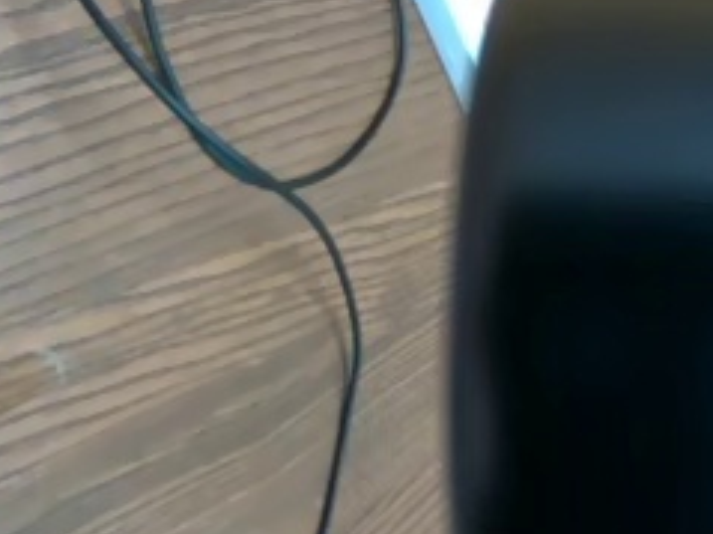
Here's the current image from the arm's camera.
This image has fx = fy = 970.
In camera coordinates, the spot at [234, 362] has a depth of 47.7 cm.
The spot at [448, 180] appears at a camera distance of 61.2 cm.
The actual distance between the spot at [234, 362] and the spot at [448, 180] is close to 20.4 cm.
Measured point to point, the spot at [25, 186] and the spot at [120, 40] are 7.4 cm apart.
